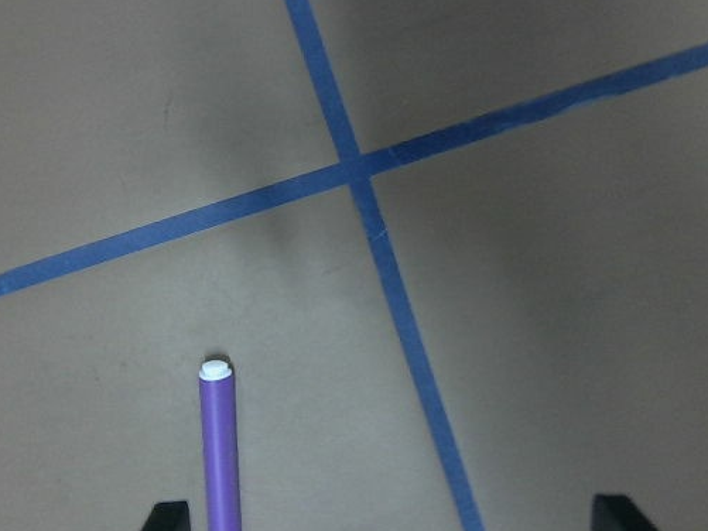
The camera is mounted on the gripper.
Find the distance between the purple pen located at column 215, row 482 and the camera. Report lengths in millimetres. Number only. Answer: 305
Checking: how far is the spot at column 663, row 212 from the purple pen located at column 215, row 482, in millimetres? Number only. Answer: 241
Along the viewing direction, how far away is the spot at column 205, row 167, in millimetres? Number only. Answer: 292
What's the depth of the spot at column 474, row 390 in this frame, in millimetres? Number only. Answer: 313
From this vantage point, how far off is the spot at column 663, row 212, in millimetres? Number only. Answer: 302
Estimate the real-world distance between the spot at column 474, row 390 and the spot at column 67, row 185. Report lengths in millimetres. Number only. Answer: 210
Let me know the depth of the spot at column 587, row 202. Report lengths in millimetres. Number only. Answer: 299
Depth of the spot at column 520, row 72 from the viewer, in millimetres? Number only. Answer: 289
